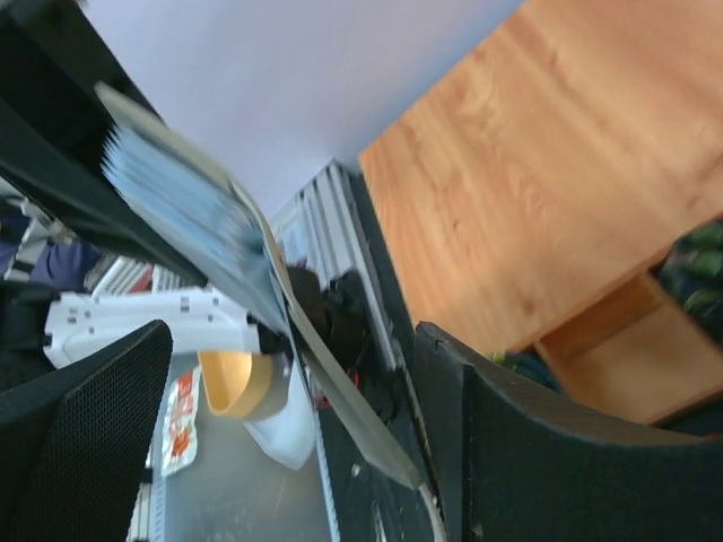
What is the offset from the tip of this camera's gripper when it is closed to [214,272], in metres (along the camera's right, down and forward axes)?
(-0.032, -0.018, 0.022)

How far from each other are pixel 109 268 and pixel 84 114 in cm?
91.6

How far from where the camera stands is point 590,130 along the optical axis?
18.34 inches

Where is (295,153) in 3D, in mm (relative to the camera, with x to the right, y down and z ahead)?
(-99, -176, 716)

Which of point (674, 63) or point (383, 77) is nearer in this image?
point (674, 63)

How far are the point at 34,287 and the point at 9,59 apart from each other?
32.9 cm

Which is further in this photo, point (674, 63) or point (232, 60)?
point (232, 60)

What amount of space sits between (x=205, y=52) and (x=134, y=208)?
49.8cm

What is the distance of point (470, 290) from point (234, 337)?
233 millimetres

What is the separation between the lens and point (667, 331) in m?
0.361

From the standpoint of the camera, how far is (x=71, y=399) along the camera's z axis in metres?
0.083

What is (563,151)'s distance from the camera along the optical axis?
47.7 centimetres

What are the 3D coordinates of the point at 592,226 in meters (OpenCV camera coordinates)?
(0.194, -0.038, 0.431)

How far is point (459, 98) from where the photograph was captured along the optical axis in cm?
60.5

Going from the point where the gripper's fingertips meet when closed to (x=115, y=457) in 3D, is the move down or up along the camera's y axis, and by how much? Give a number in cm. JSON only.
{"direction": "down", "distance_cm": 2.3}

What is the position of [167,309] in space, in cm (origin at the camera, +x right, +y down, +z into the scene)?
(-18.2, 3.7, 44.0)

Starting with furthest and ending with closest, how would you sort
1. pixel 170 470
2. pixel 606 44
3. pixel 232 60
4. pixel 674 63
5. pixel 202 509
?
pixel 170 470 → pixel 202 509 → pixel 232 60 → pixel 606 44 → pixel 674 63

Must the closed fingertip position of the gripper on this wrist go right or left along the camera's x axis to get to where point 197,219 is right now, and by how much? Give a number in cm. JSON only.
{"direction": "left", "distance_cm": 3.1}

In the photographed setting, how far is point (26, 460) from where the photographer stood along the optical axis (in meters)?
0.070

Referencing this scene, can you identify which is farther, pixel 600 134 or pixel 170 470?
pixel 170 470

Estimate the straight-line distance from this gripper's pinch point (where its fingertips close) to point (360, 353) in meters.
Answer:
0.394

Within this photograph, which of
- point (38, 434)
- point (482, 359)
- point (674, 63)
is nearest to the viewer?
point (38, 434)

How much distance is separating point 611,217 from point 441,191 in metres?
0.191

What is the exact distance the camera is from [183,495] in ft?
2.249

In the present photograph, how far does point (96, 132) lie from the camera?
19.5cm

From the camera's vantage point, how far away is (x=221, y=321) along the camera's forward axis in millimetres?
442

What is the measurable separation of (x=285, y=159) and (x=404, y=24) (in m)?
0.246
